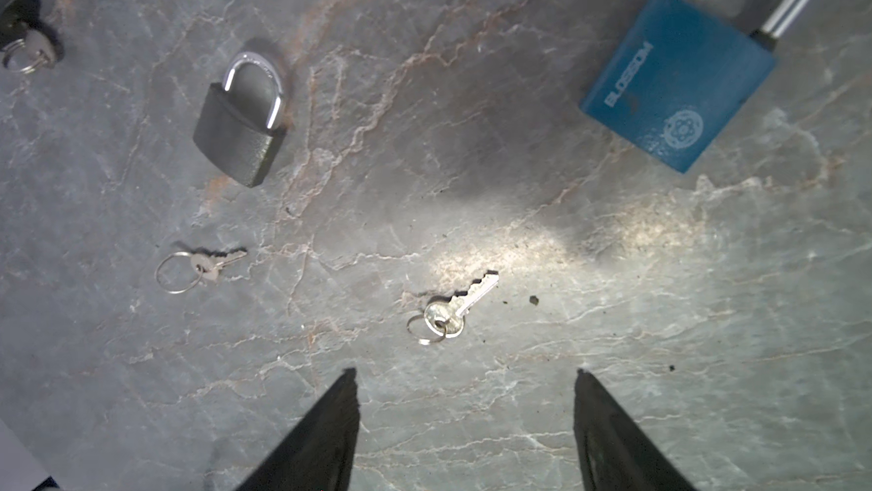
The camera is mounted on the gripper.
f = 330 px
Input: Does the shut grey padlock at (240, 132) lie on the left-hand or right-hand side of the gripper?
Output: Left.
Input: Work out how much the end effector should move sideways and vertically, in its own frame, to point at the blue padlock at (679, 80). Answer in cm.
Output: Aligning the claw with the blue padlock at (679, 80) in the end effector's frame takes 5.9 cm to the right and 7.4 cm up.
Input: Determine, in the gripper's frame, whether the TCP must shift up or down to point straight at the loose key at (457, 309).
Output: In the tool frame, pointing straight at the loose key at (457, 309) requires the gripper to move down.
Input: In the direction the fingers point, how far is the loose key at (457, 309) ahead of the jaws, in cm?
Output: 5.2 cm along the approach axis.
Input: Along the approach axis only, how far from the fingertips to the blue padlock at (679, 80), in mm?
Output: Roughly 33 mm.
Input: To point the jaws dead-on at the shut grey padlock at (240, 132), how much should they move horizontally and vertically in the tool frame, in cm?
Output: Move the gripper 9.0 cm to the left and 5.0 cm up.
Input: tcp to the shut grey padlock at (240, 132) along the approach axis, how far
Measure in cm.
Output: About 7.1 cm, forward only.
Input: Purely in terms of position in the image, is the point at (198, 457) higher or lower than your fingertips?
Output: The point at (198, 457) is lower in the image.
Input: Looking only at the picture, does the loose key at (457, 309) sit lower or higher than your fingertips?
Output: In the picture, the loose key at (457, 309) appears higher than the fingertips.
